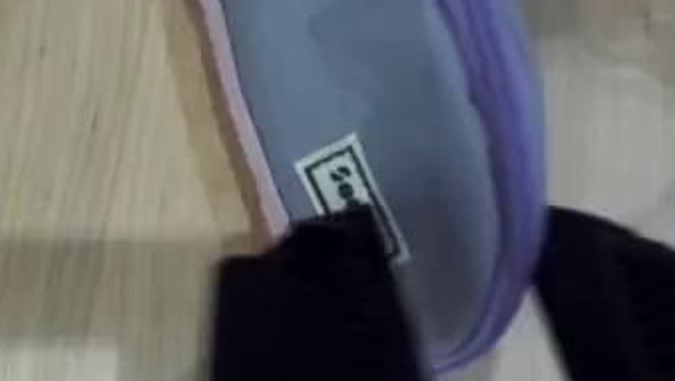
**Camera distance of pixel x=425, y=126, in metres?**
I'd estimate 0.208 metres.

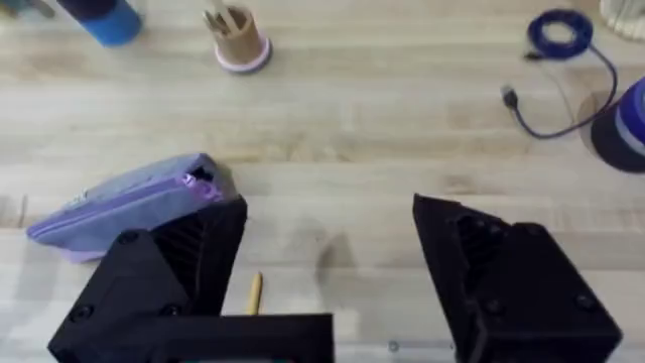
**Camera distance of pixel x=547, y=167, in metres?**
I'd estimate 0.468 metres.

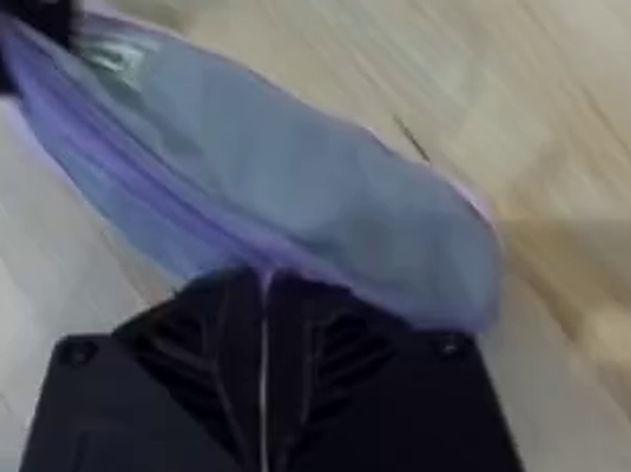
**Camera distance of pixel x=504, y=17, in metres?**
I'd estimate 0.314 metres.

